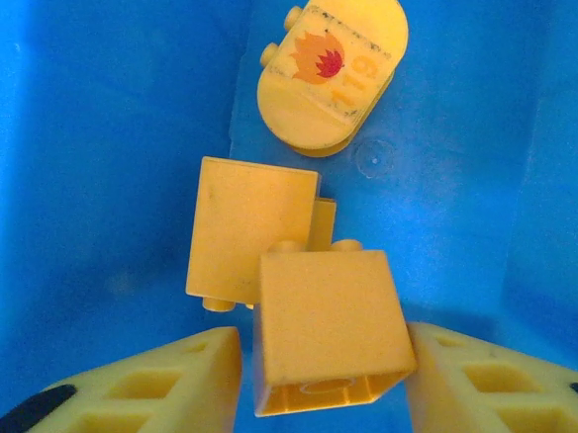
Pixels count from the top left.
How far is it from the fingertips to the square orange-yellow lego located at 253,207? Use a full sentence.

Measured at the fingertips, my distance to the square orange-yellow lego located at 253,207 is 38 mm.

